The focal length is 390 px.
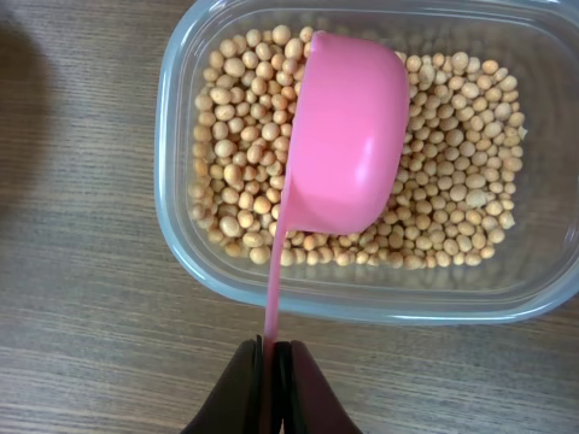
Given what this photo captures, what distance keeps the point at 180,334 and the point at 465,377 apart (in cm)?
16.0

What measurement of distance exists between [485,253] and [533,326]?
77mm

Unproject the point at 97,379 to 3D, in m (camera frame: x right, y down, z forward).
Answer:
(-0.111, 0.094, 0.220)

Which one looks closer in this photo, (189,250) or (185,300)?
(189,250)

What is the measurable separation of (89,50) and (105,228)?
0.312 ft

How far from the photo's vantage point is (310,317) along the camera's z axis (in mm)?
215

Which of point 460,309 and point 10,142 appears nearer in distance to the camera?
point 460,309

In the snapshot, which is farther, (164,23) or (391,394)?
(391,394)

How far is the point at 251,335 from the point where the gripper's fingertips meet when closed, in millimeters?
127

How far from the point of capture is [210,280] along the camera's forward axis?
0.14 metres

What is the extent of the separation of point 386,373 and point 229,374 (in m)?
0.17

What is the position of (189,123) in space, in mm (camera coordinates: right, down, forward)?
(-36, -34, 141)

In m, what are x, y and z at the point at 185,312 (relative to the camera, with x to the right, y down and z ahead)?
(-0.058, 0.053, 0.215)

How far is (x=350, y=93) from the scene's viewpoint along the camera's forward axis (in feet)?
0.41

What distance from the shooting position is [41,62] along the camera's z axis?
7.90 inches

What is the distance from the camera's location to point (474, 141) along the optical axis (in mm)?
176

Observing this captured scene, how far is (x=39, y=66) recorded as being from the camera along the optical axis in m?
0.20

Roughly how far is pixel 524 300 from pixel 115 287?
0.20 meters

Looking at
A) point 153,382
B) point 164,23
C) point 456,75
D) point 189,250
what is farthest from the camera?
point 153,382

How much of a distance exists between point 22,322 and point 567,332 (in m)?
0.30

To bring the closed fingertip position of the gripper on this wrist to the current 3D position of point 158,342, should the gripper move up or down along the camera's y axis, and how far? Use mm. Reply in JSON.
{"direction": "down", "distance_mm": 36}

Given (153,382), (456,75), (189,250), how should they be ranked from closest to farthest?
(189,250) → (456,75) → (153,382)

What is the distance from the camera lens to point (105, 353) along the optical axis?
0.716 ft

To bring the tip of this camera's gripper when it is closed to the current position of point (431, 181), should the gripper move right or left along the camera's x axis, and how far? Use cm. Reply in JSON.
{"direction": "right", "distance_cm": 6.8}

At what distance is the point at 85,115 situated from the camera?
20.4 cm

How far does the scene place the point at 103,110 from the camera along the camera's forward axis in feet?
0.67

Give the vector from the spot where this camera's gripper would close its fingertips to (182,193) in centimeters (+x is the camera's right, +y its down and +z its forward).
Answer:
(-3.4, -4.3, 4.5)
